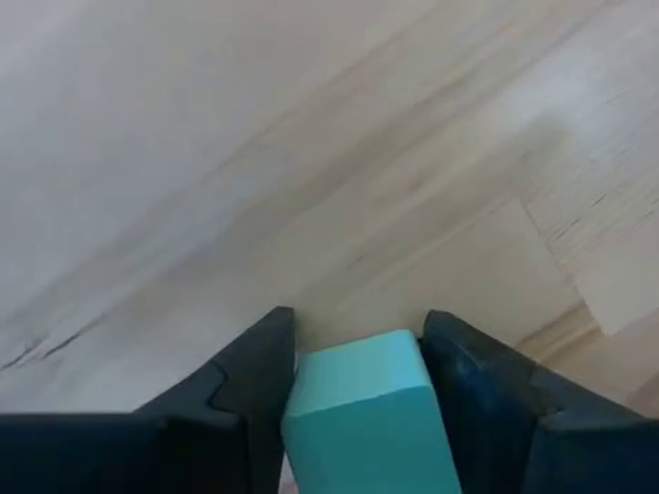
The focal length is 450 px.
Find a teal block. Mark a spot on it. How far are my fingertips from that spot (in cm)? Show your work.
Where the fingertips would meet: pixel (365, 328), depth: about 11.0 cm
Teal block: pixel (371, 420), depth: about 7.9 cm
Forward = object depth - fingertip depth = 7.9 - 11.0 = -3.1 cm
Right of the fingertips: about -0.2 cm
Down from the fingertips: about 1.1 cm
Total distance = sqrt(forward^2 + right^2 + down^2) = sqrt((-3.1)^2 + (-0.2)^2 + 1.1^2) = 3.3 cm
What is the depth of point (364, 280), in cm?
10.9
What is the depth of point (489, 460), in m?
0.072
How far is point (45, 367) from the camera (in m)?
0.116
